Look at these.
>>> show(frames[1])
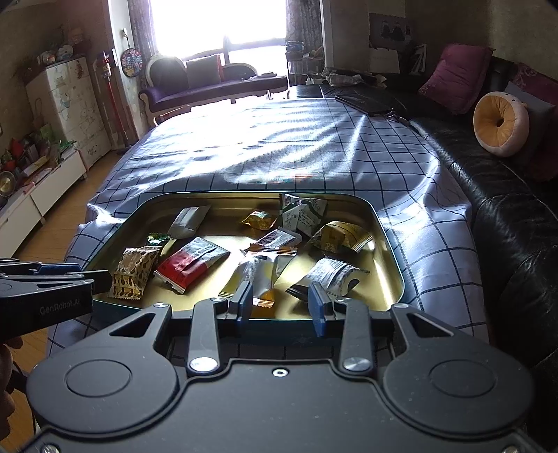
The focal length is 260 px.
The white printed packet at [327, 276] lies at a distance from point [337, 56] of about 241 centimetres.
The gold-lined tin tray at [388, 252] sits 22 centimetres from the camera.
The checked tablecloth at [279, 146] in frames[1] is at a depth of 45 centimetres.
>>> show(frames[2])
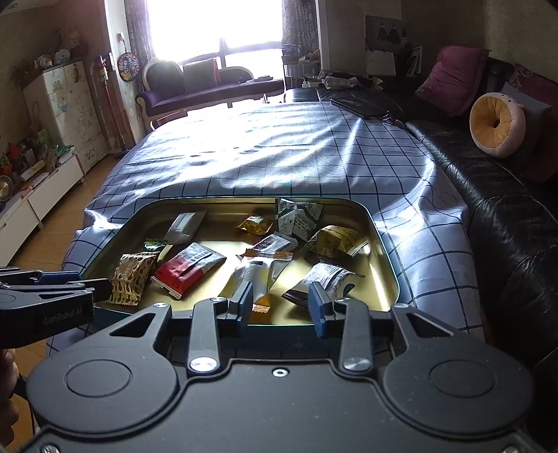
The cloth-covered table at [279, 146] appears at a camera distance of 47 centimetres.
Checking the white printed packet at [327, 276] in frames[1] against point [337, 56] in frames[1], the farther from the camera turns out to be point [337, 56] in frames[1].
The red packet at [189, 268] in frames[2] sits 26 centimetres from the camera.
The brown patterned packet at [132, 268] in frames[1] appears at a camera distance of 24 centimetres.
